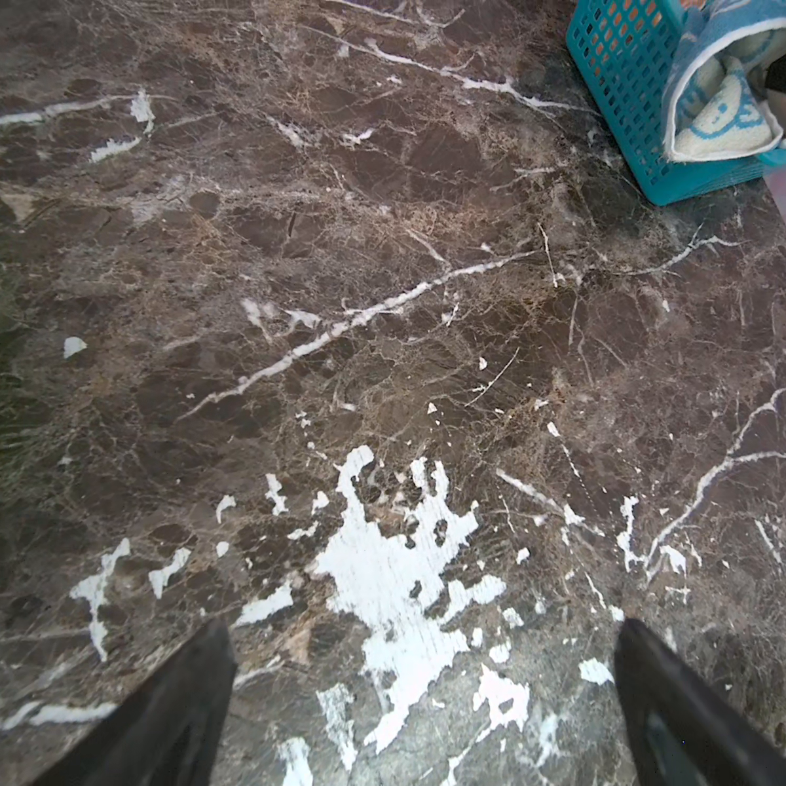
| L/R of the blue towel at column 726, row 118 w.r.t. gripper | right |
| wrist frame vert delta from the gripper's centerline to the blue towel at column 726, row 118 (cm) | up: 11.0 |
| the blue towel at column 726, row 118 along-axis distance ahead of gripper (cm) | 30.3 |
